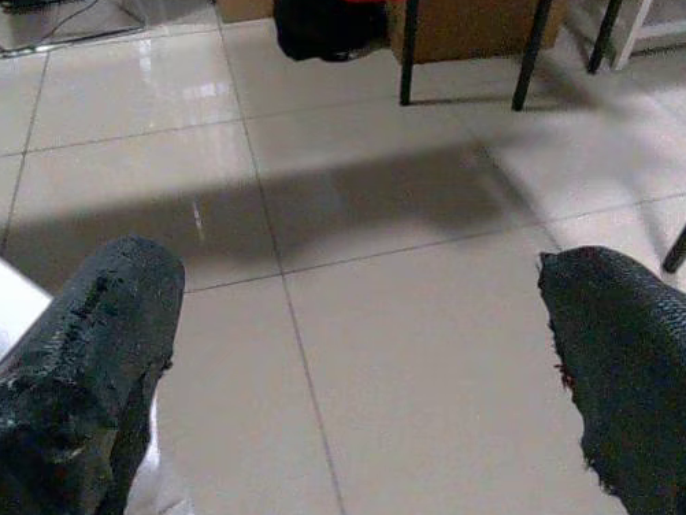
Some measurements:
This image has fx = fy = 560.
distance from camera to the surface at <115, 299>? Reply in plain English. Approximately 2.9 inches.
distance from camera to the surface at <645, 501>? Reply in plain English. Approximately 3.0 inches.
distance from camera to the surface at <306, 459>? Reply in plain English. Approximately 33.3 inches.
distance from camera to the surface at <99, 458>? Reply in plain English. Approximately 2.5 inches.
distance from camera to the surface at <141, 319>? Reply in plain English. Approximately 3.0 inches.
distance from camera to the surface at <604, 434>? Reply in plain English. Approximately 3.3 inches.
From the viewpoint of this shot, is the surface at <637, 282> under 8 inches away? Yes or no? Yes.
